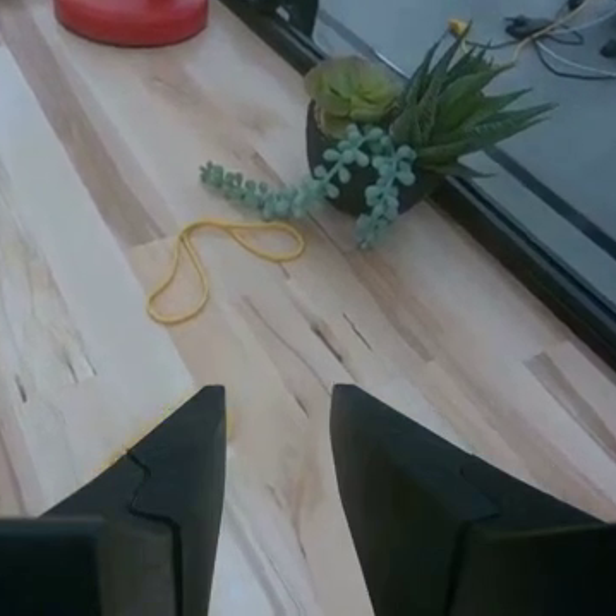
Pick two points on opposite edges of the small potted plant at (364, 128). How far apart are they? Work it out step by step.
Actual size: about 10.8 cm
Edges: (312, 69), (425, 197)
Size in the image = sqrt((425 - 312)^2 + (197 - 69)^2) = 171 px
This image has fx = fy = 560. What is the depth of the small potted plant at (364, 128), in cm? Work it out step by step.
Depth = focal length * actual size / size in the image = 560 * 10.8 / 171 = 35.4 cm
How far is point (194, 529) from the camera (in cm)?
6.9
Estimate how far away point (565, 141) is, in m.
2.04
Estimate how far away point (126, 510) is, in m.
0.06
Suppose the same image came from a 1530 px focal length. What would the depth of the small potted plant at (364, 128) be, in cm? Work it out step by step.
Depth = focal length * actual size / size in the image = 1530 * 10.8 / 171 = 96.6 cm
